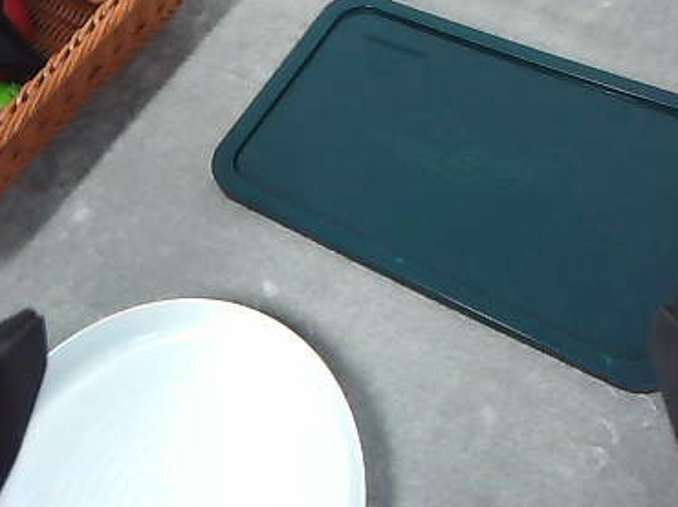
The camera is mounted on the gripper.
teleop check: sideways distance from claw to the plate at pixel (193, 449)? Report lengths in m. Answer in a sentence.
To be in line with the plate at pixel (193, 449), the fingertips should slide 0.072 meters to the left.

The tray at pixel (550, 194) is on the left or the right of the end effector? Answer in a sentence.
The side of the gripper that the tray at pixel (550, 194) is on is the right.

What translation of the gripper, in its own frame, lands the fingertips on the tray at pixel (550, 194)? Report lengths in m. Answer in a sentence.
In the gripper's frame, the offset from the fingertips to the tray at pixel (550, 194) is 0.105 meters to the right, 0.112 meters down and 0.286 meters forward.

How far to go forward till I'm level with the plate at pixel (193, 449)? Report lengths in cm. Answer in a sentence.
Only counting the approach direction, the plate at pixel (193, 449) is forward of the fingertip plane by 19.9 centimeters.

